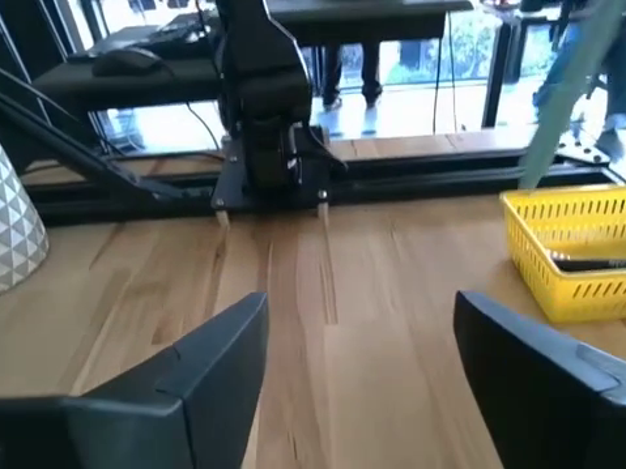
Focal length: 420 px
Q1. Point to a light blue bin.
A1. not in this picture

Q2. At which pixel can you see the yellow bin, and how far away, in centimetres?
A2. (622, 248), 37.6 centimetres

